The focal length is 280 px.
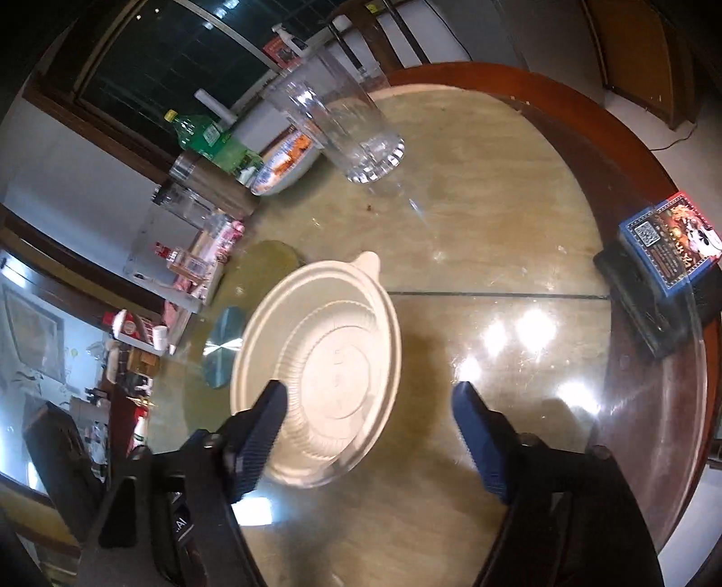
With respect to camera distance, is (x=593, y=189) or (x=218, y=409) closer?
(x=593, y=189)

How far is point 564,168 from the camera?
18.0 centimetres

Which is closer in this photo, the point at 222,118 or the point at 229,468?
the point at 229,468

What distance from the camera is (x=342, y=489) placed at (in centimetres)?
20.0

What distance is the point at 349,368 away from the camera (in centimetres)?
20.2

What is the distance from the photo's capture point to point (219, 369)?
0.335 m

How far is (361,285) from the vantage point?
162 mm

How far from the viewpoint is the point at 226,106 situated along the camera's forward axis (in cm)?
107.9

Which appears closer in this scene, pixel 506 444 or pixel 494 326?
pixel 506 444

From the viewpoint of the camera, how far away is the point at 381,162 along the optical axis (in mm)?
263

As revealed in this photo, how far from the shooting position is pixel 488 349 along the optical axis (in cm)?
18.1

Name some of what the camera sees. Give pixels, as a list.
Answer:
- blue box (668, 244)

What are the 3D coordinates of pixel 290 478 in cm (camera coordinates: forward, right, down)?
(14.1, -4.7, 10.1)

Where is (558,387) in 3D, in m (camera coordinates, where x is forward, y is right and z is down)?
(0.142, 0.122, 0.049)

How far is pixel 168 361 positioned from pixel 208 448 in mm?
676

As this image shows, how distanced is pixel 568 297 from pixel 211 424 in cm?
42.2

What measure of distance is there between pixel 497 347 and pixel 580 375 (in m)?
0.063

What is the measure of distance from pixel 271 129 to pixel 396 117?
49.83 inches
